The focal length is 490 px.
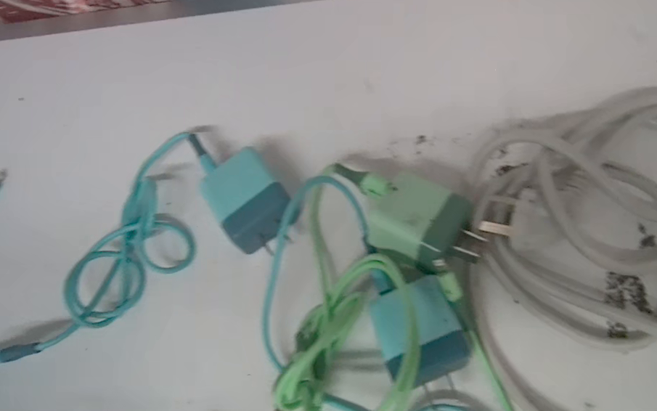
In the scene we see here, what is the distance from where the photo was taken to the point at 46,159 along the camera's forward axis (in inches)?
15.34

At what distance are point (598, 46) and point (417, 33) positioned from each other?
0.386ft

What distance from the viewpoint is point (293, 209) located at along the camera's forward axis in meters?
0.299

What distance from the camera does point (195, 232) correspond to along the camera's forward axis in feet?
1.078

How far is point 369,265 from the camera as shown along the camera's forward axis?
0.261m

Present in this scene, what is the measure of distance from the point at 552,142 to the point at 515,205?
1.56 inches

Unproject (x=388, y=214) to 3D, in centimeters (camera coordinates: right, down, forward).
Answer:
(3.2, 0.5, 25.6)

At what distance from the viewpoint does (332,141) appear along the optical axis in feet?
1.079

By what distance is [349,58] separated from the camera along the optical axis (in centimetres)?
35.4

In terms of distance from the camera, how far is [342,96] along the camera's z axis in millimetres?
341

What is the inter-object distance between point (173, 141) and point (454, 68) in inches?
7.49

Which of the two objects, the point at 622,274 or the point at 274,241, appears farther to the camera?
the point at 274,241

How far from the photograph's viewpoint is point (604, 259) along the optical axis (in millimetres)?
229

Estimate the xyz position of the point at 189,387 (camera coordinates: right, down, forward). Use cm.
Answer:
(-7.8, 9.9, 28.5)

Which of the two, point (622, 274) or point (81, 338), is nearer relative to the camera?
point (622, 274)

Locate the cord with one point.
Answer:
(576, 169)

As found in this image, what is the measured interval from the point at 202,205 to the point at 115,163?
78mm

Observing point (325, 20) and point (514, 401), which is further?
point (325, 20)
